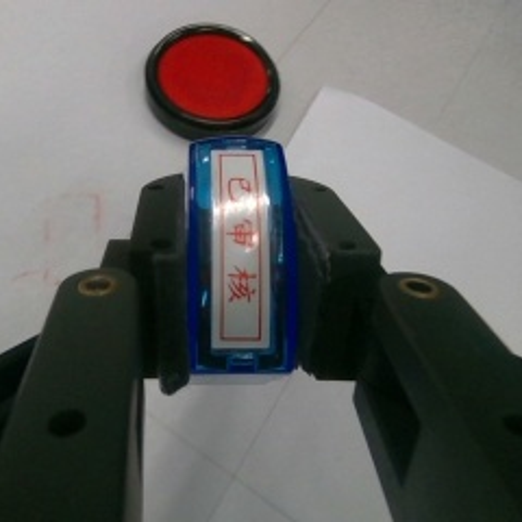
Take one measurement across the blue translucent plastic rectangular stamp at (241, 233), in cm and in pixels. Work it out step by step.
Actual span ≈ 5.3 cm
Edge pixels: (241, 138), (241, 373)
Span in the image = 373 − 138 = 235 px
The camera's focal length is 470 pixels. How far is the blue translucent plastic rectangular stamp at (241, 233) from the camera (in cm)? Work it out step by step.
Depth = focal length × actual span ÷ span in the image = 470 × 5.3 ÷ 235 = 10.6 cm
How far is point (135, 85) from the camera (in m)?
0.246
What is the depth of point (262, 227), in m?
0.100
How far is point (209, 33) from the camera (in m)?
0.248
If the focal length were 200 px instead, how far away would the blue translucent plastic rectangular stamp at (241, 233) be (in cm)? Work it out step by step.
Depth = focal length × actual span ÷ span in the image = 200 × 5.3 ÷ 235 = 4.5 cm
